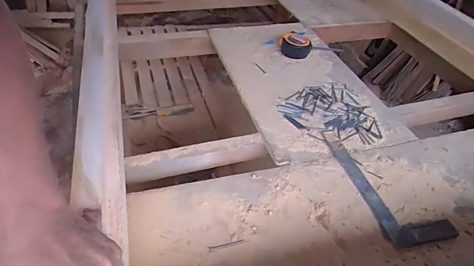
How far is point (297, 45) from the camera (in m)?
0.857
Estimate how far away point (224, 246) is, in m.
0.459
